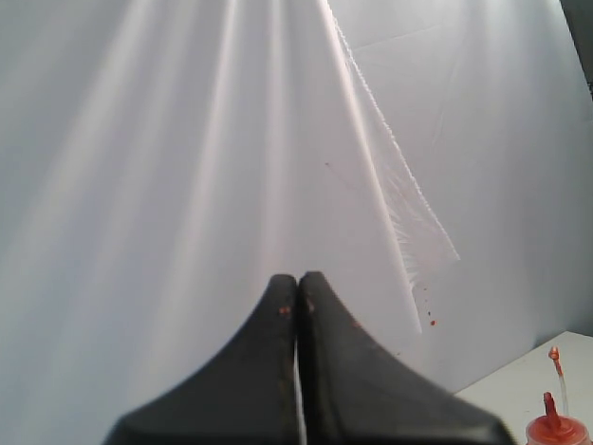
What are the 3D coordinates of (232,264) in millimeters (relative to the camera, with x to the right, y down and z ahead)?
(-95, 62, 698)

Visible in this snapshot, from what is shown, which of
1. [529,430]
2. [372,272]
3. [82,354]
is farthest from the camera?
[372,272]

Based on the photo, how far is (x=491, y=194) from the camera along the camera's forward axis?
913 mm

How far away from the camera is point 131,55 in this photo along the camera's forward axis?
0.636 metres

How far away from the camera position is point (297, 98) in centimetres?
73.5

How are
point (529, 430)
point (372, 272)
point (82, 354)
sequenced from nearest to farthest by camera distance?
point (529, 430) → point (82, 354) → point (372, 272)

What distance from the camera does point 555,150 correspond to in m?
0.977

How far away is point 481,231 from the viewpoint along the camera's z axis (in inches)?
35.57

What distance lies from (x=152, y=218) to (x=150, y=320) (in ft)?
0.459

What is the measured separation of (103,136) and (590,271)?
3.242 ft

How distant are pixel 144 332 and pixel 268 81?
16.13 inches

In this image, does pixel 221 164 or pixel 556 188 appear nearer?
pixel 221 164

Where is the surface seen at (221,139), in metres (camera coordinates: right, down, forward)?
(-0.112, -0.124, 0.689)

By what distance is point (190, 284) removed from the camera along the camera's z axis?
26.53 inches

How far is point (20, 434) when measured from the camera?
599mm

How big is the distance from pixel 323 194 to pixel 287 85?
182mm

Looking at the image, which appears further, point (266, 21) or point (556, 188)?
point (556, 188)

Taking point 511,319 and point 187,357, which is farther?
point 511,319

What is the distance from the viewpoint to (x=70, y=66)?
607mm

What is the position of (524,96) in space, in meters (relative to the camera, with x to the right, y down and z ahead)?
(0.460, -0.256, 0.947)

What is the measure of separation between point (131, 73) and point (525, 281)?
2.670 feet

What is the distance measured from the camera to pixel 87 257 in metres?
0.622

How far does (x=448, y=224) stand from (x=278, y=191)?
1.137 feet
